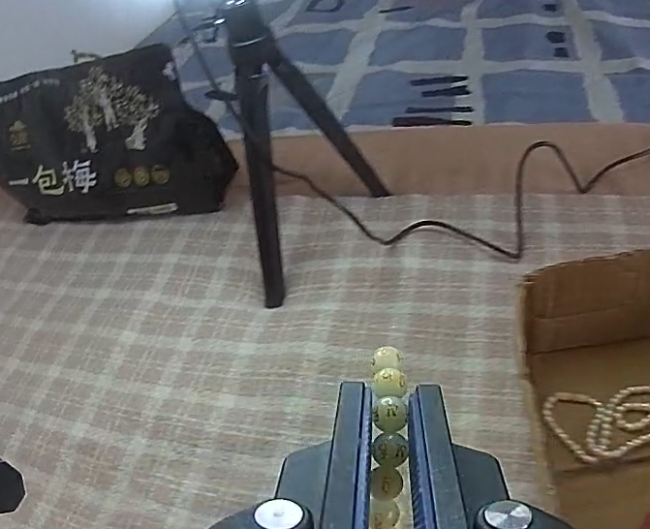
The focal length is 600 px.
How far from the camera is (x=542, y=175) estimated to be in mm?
446

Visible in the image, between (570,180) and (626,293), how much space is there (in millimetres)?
164

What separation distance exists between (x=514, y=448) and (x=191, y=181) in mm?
330

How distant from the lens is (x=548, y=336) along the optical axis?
316 mm

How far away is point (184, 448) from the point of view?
333 millimetres

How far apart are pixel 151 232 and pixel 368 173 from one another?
0.633 ft

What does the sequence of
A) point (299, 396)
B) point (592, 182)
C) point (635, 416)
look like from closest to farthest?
point (635, 416) → point (299, 396) → point (592, 182)

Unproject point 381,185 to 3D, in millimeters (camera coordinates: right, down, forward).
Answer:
(44, -62, 468)

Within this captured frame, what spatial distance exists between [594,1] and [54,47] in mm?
816

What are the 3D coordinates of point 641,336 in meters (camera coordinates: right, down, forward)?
(0.183, 0.044, 0.310)

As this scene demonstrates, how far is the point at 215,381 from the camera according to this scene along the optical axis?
1.202 ft

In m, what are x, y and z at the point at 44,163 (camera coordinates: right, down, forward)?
(-0.263, -0.091, 0.505)

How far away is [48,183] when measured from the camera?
514 millimetres

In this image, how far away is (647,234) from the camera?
1.233 feet

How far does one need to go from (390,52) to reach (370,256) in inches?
15.72

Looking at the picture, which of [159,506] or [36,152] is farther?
[36,152]

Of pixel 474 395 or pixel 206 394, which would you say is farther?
pixel 206 394

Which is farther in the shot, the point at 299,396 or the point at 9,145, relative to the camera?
the point at 9,145

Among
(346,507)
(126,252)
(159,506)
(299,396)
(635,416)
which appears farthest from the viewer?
(126,252)

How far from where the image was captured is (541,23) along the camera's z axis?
718mm

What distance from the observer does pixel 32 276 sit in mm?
490

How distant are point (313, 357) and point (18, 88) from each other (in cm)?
36.4

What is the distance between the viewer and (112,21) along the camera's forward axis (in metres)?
0.93
